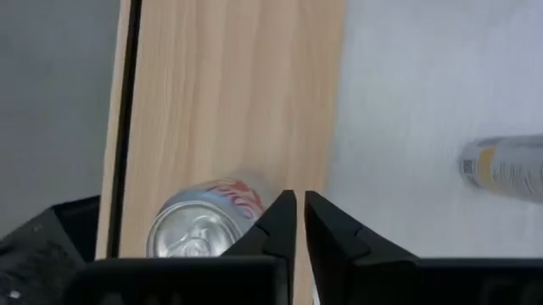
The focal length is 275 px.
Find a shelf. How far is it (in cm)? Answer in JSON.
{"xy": [229, 101], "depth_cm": 25.6}
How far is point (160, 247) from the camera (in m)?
0.171
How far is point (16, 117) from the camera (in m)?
1.222
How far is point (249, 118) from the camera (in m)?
0.255
